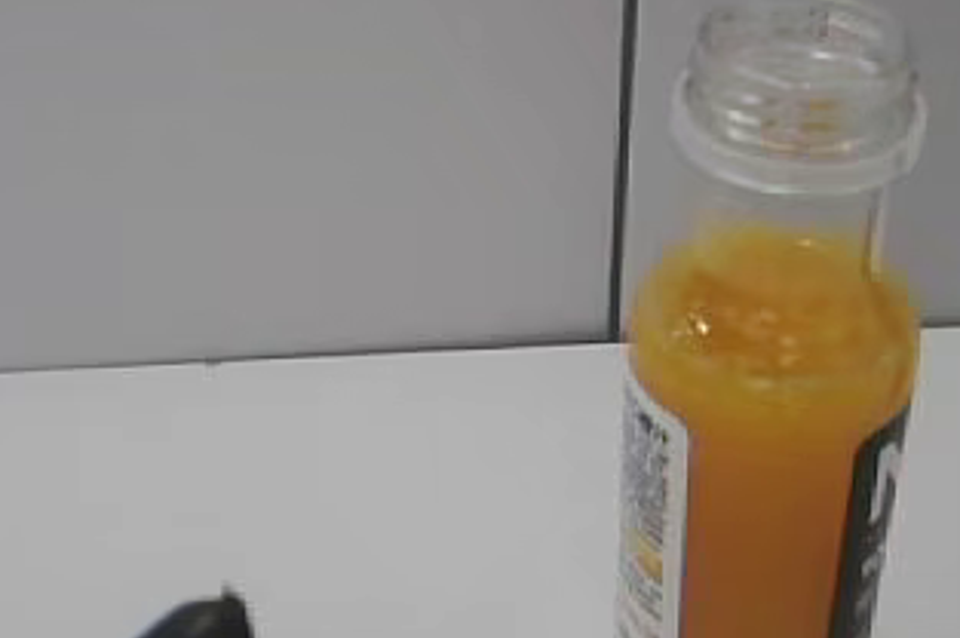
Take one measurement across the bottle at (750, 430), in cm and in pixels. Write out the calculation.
Physical span ≈ 4.8 cm
Edges: (624, 423), (899, 440)
Span in the image = √((899 − 624)² + (440 − 423)²) = 276 px
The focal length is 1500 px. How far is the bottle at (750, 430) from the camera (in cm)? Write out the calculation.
Distance from the camera = focal length × physical span ÷ span in the image = 1500 × 4.8 ÷ 276 = 26.1 cm
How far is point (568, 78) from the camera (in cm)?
41.2
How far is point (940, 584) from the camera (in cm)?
38.2
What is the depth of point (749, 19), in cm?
23.9
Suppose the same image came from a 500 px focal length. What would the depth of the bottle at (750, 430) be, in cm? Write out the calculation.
Distance from the camera = focal length × physical span ÷ span in the image = 500 × 4.8 ÷ 276 = 8.7 cm
